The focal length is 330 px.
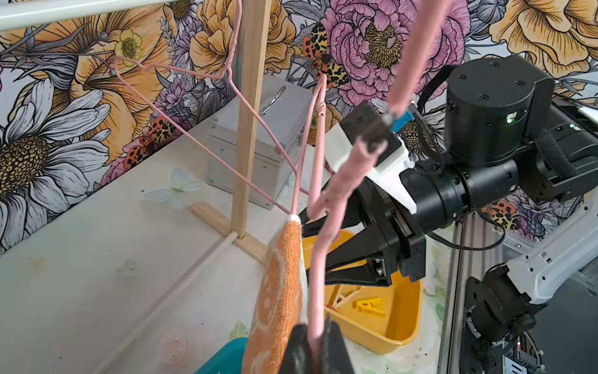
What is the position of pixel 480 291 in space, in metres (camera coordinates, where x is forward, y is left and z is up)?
(0.585, -0.324, -0.171)

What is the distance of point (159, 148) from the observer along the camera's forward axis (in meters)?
0.832

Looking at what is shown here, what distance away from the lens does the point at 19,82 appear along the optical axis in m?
0.487

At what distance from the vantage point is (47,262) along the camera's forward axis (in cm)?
58.4

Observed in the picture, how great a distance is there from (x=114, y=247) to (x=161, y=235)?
7.6 cm

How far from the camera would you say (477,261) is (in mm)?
747

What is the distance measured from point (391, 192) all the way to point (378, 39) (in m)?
0.608

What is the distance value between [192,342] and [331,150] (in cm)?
43.9

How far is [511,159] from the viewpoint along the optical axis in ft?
0.878

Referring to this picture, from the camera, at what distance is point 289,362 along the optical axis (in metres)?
0.080

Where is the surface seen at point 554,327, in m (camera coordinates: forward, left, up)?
(0.672, -0.527, -0.267)

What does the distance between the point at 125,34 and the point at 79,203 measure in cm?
31.5

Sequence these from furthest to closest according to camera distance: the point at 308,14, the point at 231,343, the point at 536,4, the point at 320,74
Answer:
the point at 320,74
the point at 308,14
the point at 536,4
the point at 231,343

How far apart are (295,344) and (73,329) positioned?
568 mm

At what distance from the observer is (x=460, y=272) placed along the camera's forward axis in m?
0.715

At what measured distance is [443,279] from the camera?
69.8 cm

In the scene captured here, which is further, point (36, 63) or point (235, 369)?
point (36, 63)

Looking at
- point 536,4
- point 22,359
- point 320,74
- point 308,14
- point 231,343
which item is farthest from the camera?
point 320,74

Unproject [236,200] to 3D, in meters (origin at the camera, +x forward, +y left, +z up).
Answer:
(0.606, 0.110, -0.020)

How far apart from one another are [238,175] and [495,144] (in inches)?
15.99

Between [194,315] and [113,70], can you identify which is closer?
[194,315]

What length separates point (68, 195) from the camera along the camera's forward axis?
65.7cm

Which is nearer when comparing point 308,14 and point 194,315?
point 194,315
